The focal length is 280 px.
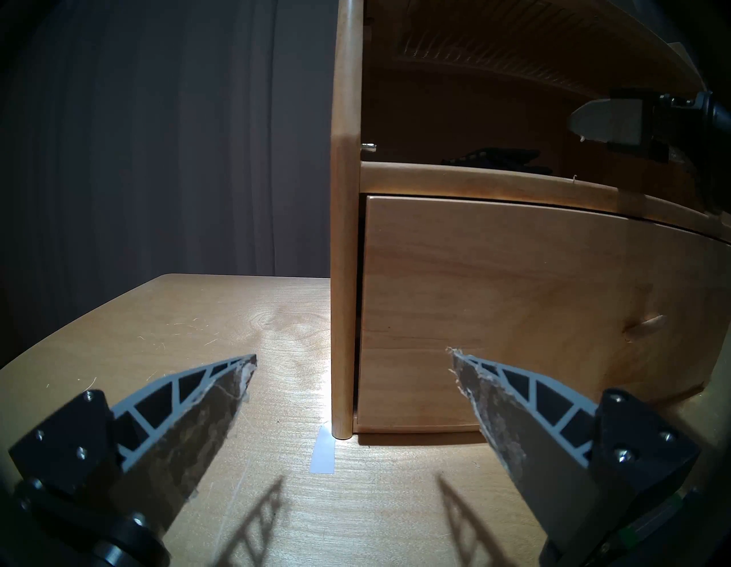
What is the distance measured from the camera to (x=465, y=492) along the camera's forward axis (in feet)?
0.476

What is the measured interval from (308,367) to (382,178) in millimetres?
192

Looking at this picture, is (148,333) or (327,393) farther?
(148,333)

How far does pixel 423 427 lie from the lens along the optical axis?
0.179 meters

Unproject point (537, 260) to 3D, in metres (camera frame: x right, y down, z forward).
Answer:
(0.092, -0.012, 0.139)

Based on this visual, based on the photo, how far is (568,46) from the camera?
0.719 ft

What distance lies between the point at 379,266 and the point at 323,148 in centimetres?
87.6

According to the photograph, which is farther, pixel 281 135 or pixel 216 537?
pixel 281 135

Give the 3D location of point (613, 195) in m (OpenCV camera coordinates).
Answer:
(0.143, -0.049, 0.134)

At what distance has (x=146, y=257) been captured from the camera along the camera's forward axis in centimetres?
98.5

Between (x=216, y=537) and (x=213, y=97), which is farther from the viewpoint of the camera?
(x=213, y=97)

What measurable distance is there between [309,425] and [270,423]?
2.9cm

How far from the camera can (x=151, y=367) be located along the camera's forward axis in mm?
240

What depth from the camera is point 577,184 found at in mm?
132

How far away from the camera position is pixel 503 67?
0.973 feet

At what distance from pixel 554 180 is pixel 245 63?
107.2 cm

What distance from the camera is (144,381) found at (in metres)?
0.221
